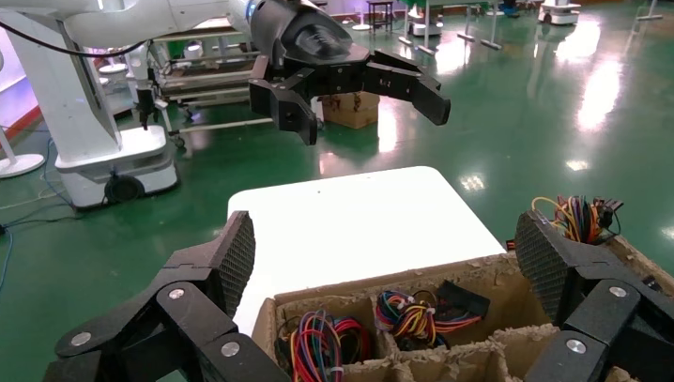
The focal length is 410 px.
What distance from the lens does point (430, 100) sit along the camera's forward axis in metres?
0.334

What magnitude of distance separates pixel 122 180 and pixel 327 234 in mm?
1729

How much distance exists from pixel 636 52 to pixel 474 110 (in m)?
2.454

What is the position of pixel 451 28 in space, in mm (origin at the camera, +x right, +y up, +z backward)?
(1570, 2211, -5541)

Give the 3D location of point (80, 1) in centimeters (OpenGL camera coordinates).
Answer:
(-31.7, 23.4, -52.3)

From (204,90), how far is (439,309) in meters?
3.037

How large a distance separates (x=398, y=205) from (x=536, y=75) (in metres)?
3.342

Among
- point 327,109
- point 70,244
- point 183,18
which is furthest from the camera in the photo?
point 327,109

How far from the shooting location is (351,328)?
390 millimetres

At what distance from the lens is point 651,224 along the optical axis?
1.834 m

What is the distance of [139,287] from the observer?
1.756 meters

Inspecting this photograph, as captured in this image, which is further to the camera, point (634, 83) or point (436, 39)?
point (436, 39)

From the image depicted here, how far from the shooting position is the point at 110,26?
0.552 metres

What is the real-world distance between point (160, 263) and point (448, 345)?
1750mm

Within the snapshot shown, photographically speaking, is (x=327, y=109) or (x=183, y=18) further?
(x=327, y=109)

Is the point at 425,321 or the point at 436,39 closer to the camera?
the point at 425,321

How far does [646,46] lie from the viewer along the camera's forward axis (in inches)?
168.08

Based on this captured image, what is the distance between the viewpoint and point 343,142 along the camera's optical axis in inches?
109.06

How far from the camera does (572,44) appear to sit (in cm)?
450.7

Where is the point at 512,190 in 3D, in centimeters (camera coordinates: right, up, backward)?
(93.9, 0.5, -214.8)

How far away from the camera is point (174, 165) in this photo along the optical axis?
2.430 meters

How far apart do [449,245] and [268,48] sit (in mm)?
613

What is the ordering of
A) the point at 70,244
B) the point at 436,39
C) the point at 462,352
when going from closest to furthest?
1. the point at 462,352
2. the point at 70,244
3. the point at 436,39
